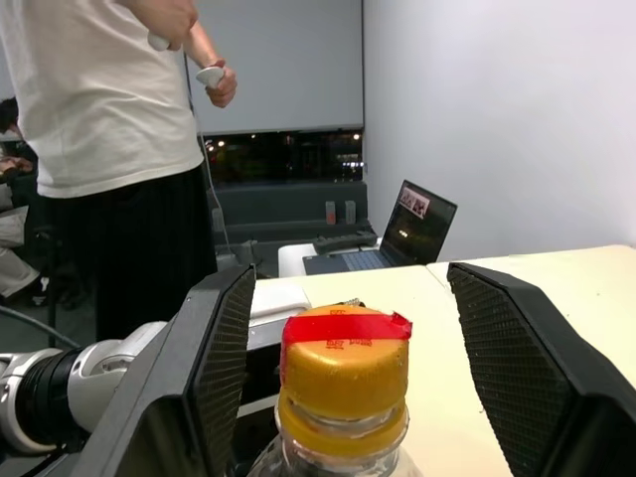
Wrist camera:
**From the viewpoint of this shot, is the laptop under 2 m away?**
Yes

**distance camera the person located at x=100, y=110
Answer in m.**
0.737 m

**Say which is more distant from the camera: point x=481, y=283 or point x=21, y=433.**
Point x=21, y=433

